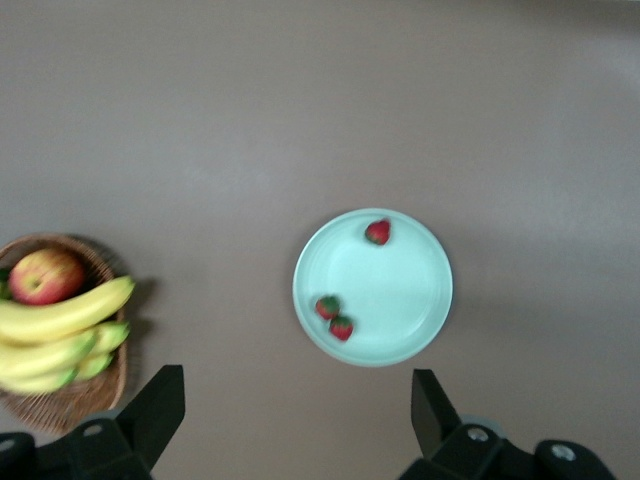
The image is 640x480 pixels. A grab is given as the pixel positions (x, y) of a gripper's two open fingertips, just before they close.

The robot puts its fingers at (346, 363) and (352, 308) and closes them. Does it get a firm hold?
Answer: Yes

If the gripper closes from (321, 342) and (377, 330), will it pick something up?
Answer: No

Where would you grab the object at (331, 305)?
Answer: [[293, 311], [357, 313]]

